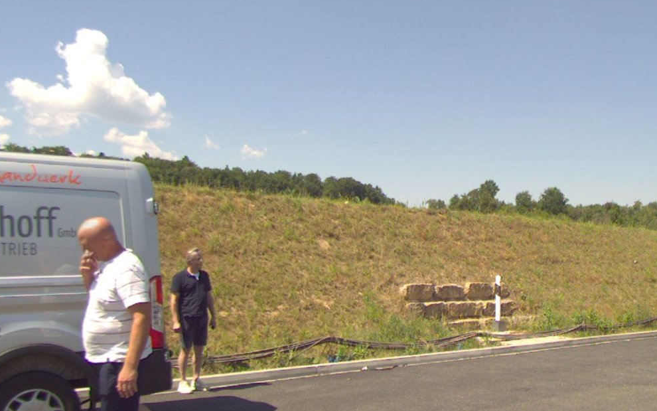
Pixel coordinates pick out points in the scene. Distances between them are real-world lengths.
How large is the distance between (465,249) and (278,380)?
9.94 metres

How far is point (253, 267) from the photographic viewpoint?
13604mm

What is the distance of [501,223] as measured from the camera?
20.7m

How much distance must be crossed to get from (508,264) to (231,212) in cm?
786

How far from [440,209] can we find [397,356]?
9310 mm

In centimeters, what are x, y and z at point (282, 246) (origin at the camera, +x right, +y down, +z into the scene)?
(-98, 88, 1477)

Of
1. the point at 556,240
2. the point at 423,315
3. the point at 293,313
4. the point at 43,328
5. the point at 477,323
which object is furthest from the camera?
the point at 556,240

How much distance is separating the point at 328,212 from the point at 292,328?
532 cm

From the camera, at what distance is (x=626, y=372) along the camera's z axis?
943cm

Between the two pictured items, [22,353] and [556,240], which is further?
[556,240]

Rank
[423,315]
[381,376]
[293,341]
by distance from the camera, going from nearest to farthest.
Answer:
[381,376], [293,341], [423,315]

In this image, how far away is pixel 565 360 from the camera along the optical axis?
10.8 meters

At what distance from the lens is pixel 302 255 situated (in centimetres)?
1481

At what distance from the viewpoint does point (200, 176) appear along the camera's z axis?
15761 millimetres

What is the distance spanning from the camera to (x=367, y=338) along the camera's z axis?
12.5 metres

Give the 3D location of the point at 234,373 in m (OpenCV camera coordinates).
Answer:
(-1.32, 2.32, 9.51)

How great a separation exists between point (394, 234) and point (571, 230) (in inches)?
326

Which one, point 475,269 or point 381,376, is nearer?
point 381,376

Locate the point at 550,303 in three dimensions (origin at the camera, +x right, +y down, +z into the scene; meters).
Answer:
(5.76, 2.42, 16.42)

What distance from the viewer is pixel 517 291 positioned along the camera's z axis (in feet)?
55.9

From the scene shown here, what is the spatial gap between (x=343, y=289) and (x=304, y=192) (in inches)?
152

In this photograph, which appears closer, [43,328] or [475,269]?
[43,328]

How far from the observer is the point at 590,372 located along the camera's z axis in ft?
31.3
